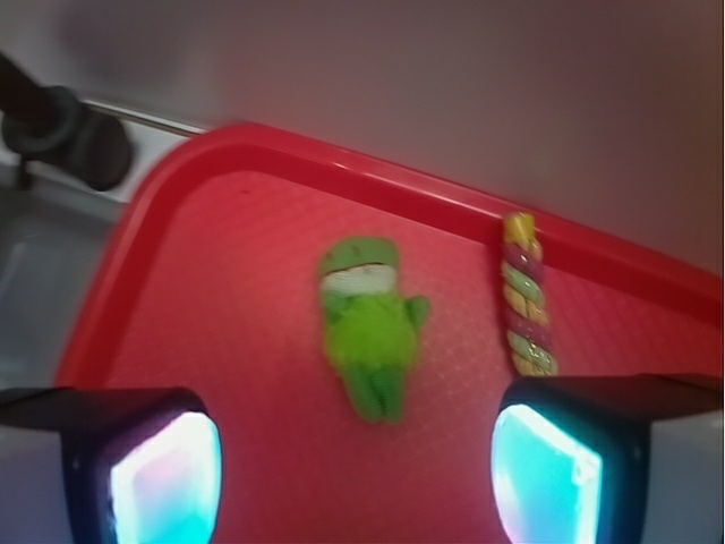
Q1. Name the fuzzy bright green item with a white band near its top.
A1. It is a small green stuffed toy.

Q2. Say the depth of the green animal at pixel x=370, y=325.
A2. 0.178 m

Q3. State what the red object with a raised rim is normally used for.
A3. It is a tray, normally used for holding or carrying things.

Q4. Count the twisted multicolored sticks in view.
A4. There is one twisted multicolored stick.

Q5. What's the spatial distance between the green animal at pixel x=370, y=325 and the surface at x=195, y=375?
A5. 0.097 m

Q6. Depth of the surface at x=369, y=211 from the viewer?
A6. 0.214 m

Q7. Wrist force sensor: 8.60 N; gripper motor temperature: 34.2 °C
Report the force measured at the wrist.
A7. The wrist force sensor reads 8.60 N.

